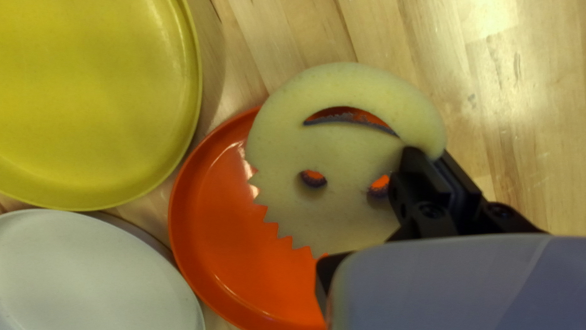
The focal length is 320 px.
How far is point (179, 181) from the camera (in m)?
0.26
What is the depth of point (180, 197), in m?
0.27
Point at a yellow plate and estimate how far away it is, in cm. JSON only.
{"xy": [100, 67], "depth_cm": 24.6}
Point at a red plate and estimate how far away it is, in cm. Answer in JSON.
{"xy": [249, 275], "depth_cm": 31.5}
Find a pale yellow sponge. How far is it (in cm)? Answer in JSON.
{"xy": [336, 220], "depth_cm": 16.8}
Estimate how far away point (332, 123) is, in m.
0.15
